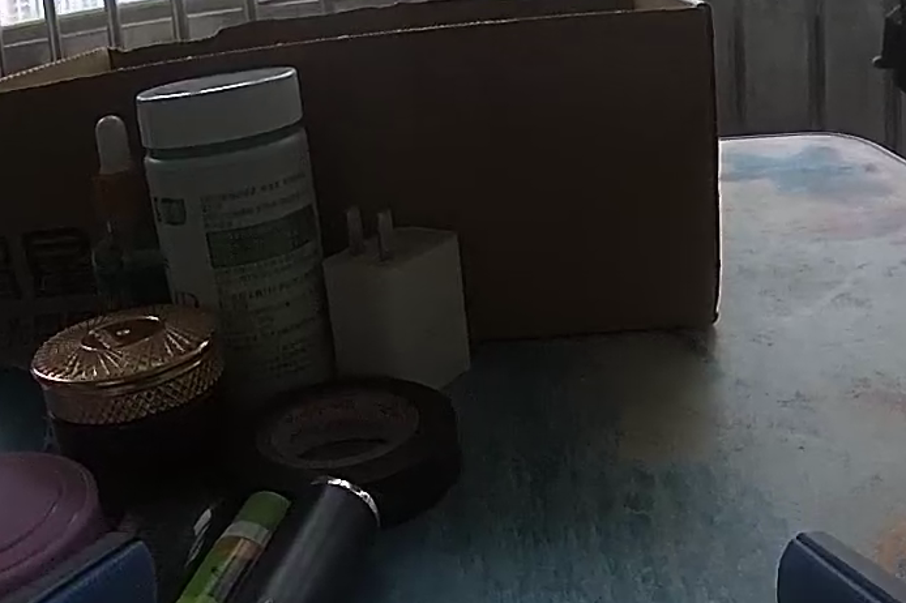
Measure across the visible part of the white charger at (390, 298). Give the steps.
Real span ~ 4.7 cm
Endpoints: (328, 305), (464, 291)
Span in pixels = sqrt((464 - 328)**2 + (305 - 291)**2) = 137 px
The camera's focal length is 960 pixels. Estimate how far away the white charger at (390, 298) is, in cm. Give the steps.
Depth = focal length * real span / span in pixels = 960 * 4.7 / 137 = 32.9 cm
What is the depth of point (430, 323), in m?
0.33
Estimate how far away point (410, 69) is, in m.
0.32
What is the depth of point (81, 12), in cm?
183.2
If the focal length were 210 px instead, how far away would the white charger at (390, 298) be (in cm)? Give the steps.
Depth = focal length * real span / span in pixels = 210 * 4.7 / 137 = 7.2 cm
